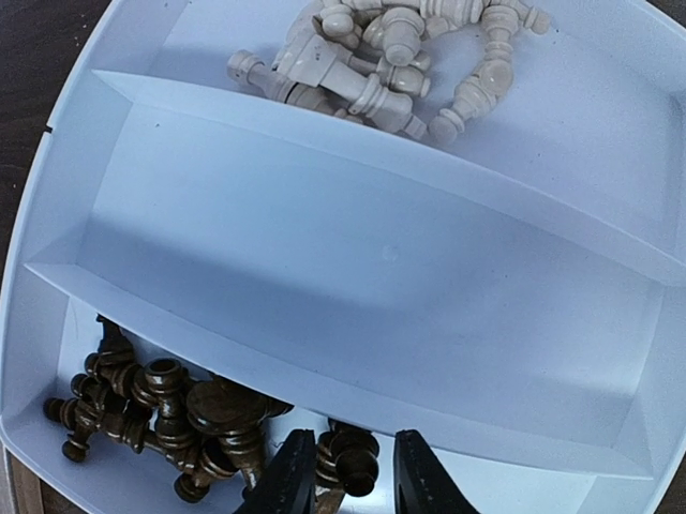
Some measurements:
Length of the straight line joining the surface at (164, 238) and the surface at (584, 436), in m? They're about 0.194 m apart.
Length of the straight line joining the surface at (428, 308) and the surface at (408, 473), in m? They're about 0.064 m apart.
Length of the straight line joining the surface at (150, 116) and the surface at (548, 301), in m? They're about 0.180 m apart.
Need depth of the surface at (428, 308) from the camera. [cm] Somewhere near 12.6 cm.
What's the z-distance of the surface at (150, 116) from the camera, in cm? 13.3 cm from the camera.
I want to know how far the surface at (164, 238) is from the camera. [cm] Approximately 13.1 cm.
